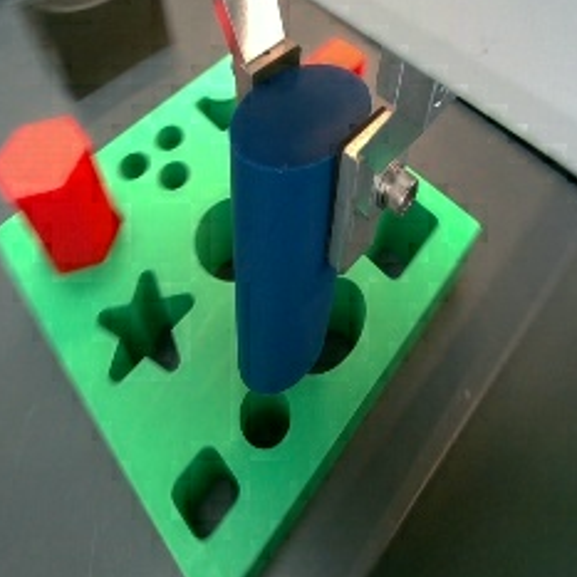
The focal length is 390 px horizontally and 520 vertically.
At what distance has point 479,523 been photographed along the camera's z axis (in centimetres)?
22.6

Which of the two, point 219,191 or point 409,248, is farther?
point 409,248

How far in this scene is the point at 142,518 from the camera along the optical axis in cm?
22.7

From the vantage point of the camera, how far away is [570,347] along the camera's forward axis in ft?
0.897

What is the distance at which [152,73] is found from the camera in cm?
40.9

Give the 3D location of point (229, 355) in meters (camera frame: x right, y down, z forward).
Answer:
(-0.033, 0.028, 0.216)

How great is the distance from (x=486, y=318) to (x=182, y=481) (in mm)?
224

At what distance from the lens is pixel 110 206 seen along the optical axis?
0.795ft

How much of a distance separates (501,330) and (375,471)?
0.124 m

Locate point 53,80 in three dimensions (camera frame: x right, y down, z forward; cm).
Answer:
(-25.0, -16.6, 40.3)

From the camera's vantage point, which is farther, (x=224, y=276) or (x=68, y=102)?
(x=68, y=102)

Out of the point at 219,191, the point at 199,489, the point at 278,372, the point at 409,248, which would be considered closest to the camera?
the point at 278,372

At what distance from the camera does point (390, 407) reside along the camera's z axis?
25.5cm

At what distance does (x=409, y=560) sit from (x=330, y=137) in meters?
0.189

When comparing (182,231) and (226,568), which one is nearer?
(226,568)

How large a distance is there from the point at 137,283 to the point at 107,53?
25.2 cm

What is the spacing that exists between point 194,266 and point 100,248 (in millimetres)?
59

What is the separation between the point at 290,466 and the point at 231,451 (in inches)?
1.19

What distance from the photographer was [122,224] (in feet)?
0.837

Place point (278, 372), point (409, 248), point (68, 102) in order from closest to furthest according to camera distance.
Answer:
1. point (278, 372)
2. point (409, 248)
3. point (68, 102)

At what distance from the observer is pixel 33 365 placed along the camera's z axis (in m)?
0.267

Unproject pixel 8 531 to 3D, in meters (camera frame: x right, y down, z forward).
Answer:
(-0.164, 0.107, 0.223)

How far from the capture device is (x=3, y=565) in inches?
8.50
